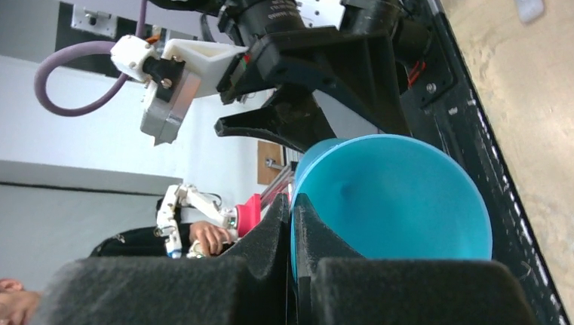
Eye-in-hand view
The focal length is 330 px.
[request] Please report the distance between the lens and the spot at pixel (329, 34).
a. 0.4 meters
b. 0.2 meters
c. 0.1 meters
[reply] b.
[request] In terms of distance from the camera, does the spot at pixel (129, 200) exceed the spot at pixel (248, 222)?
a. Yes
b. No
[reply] a.
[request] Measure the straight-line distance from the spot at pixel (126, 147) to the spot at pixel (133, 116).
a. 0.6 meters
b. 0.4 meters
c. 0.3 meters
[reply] c.
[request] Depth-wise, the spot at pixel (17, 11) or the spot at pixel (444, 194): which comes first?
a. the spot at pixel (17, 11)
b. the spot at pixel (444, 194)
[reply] b.
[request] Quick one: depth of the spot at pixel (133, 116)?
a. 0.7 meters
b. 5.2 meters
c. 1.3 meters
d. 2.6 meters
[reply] d.
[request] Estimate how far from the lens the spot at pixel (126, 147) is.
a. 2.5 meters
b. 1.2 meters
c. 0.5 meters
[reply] a.
